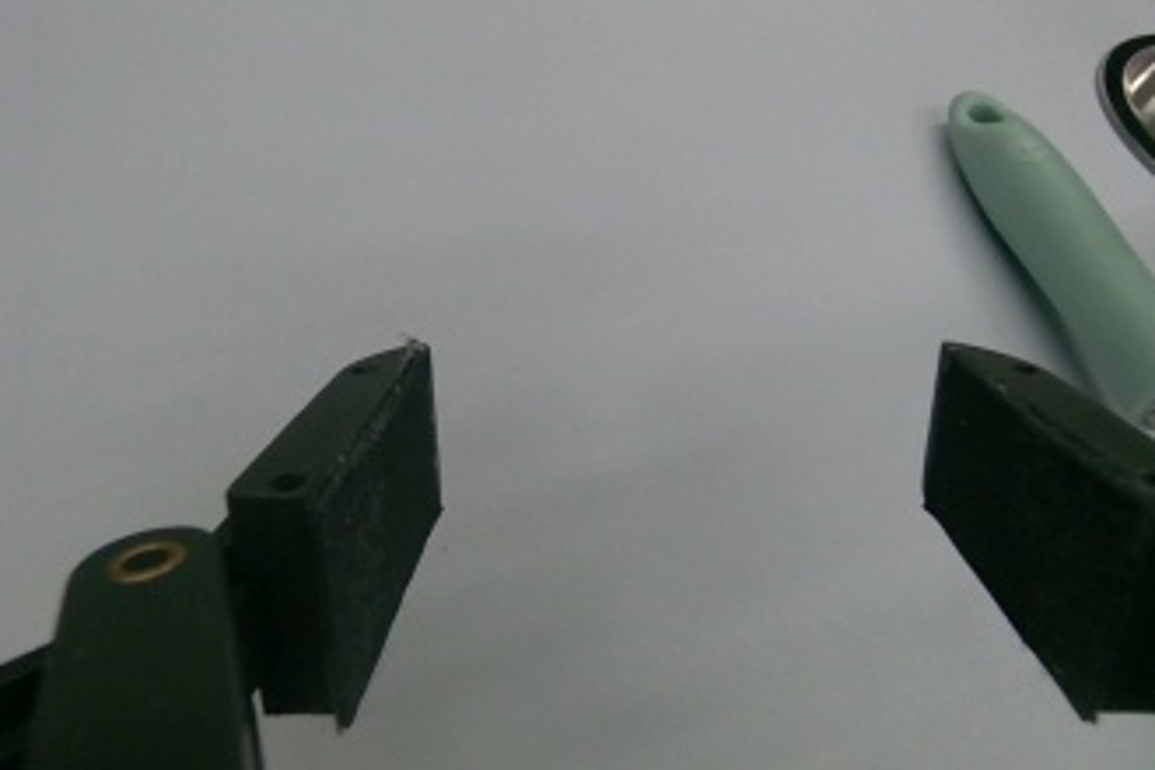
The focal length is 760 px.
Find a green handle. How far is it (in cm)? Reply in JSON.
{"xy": [1149, 355], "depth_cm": 17.1}
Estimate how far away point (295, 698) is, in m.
0.070
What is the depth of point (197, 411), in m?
0.155
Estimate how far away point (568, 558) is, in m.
0.148
